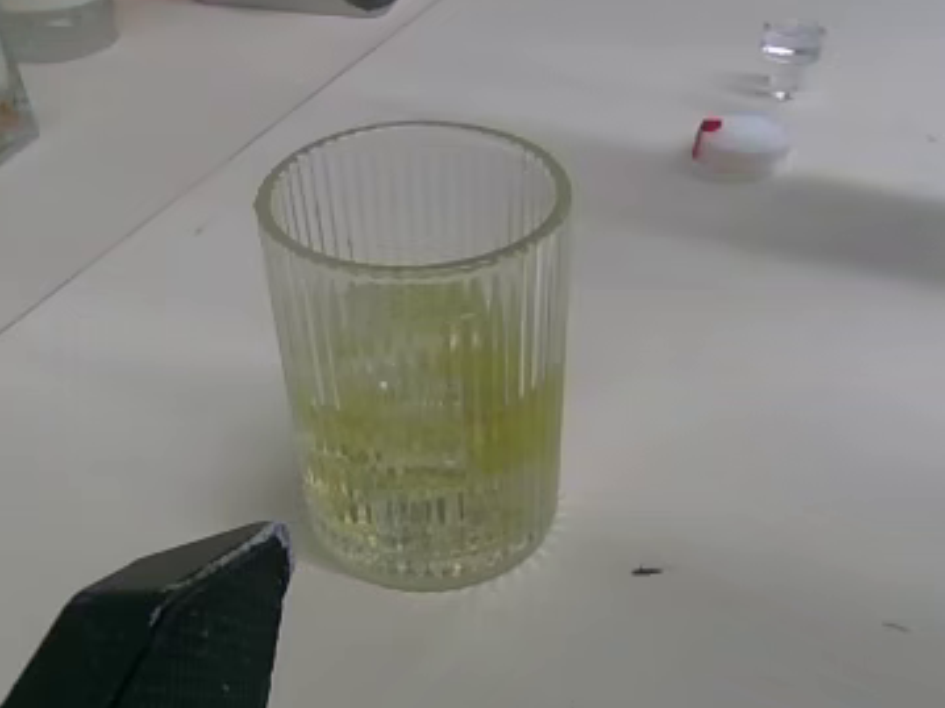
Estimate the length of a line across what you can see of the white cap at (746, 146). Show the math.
True size ≈ 3.9 cm
Edges: (693, 146), (788, 146)
Apparent size = 788 - 693 = 95 px
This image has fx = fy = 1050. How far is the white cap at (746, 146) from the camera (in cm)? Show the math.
Depth = focal length · true size / apparent size = 1050 · 3.9 / 95 = 43.1 cm
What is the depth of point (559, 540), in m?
0.273
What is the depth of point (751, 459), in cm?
29.8
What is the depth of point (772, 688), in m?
0.237
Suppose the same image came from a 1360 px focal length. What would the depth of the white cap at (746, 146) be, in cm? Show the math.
Depth = focal length · true size / apparent size = 1360 · 3.9 / 95 = 55.8 cm
